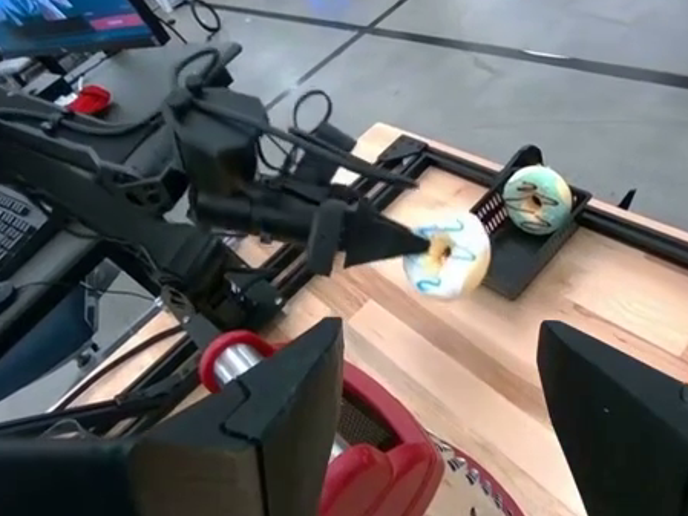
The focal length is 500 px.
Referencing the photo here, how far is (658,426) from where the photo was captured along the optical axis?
0.201ft

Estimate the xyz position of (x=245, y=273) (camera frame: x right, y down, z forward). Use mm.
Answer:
(-136, 22, 725)

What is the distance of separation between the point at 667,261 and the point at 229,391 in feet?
1.85

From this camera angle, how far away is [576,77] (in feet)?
6.76

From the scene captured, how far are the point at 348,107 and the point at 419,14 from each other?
3.140ft

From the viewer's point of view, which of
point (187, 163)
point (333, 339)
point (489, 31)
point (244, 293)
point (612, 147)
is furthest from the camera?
point (489, 31)

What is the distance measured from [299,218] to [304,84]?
2.95m

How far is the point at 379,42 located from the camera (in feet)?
10.21

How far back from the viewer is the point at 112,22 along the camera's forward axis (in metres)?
0.84

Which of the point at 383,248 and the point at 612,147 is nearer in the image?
the point at 383,248

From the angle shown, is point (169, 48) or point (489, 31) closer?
point (169, 48)

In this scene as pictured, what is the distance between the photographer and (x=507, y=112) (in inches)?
83.12

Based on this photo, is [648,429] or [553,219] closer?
[648,429]

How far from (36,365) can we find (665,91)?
2.34m

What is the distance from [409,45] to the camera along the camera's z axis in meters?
2.91

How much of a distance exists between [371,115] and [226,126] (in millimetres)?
2300

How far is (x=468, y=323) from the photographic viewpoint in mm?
567

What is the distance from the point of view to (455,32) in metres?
2.77

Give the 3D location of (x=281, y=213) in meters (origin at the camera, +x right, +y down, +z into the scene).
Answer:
(-0.052, -0.038, 0.434)

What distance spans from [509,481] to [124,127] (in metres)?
0.47

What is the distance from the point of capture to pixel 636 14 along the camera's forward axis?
2.17 meters

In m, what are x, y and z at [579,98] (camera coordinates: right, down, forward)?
(0.978, -0.662, 1.968)

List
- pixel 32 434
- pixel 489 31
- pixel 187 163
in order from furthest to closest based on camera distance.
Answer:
pixel 489 31 → pixel 32 434 → pixel 187 163
